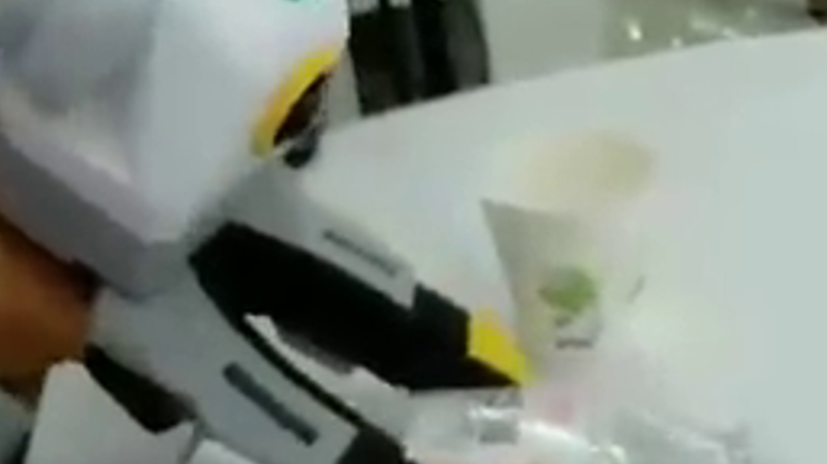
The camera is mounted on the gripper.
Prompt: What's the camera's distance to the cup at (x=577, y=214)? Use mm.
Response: That's 232 millimeters.

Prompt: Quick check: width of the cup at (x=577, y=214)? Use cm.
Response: About 5 centimeters.

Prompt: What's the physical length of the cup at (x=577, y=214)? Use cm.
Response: 9 centimeters or so.

